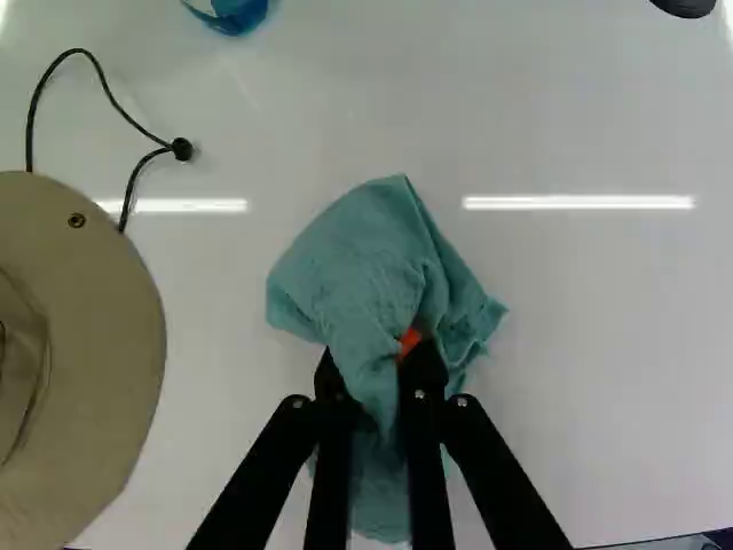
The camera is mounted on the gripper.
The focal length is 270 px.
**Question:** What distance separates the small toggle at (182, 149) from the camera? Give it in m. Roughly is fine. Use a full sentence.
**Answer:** In camera coordinates, the small toggle at (182, 149) has a depth of 0.23m.

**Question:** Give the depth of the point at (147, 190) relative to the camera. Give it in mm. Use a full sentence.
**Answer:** The distance from the camera to the point at (147, 190) is 233mm.

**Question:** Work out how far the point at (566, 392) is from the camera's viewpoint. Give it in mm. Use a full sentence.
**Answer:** The point at (566, 392) is at a depth of 205mm.

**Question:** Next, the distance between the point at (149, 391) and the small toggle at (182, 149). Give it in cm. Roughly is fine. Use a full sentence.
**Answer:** Going straight from the point at (149, 391) to the small toggle at (182, 149) covers 20cm.

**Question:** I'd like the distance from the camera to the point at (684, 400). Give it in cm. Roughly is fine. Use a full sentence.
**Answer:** The z-distance from the camera to the point at (684, 400) is 20cm.

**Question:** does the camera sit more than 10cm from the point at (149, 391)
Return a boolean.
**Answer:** true

